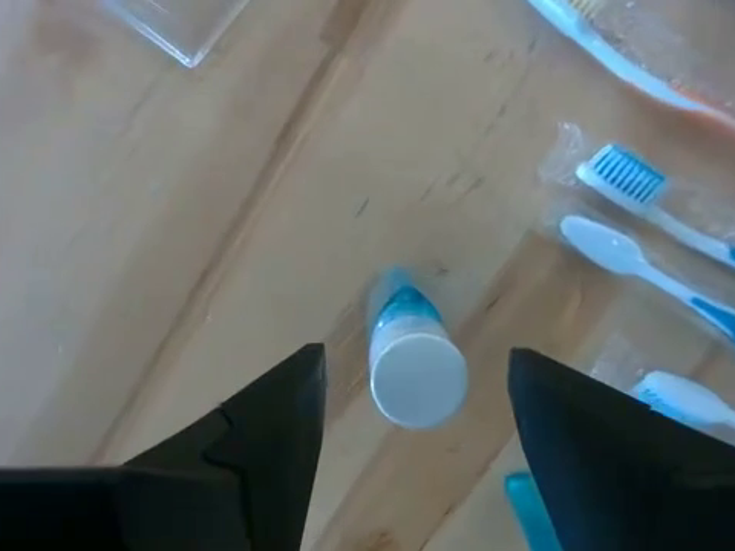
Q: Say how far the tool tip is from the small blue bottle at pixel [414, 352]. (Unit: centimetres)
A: approx 0.3 cm
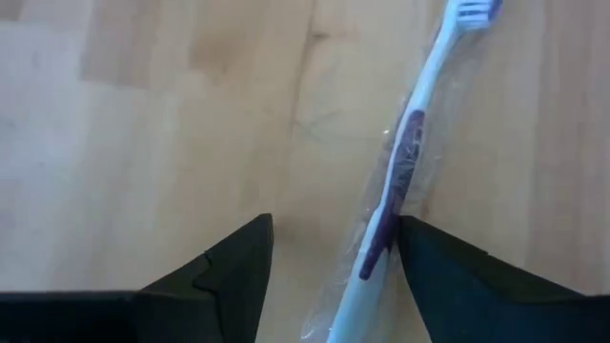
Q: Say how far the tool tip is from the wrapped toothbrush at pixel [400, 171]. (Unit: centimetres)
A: approx 3.0 cm
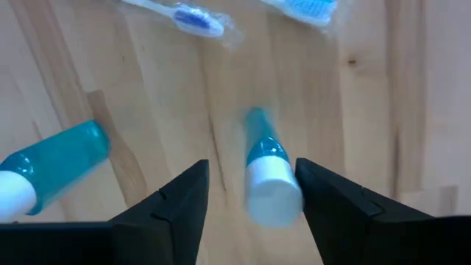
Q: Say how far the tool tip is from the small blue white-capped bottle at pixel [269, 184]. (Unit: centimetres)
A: approx 1.7 cm
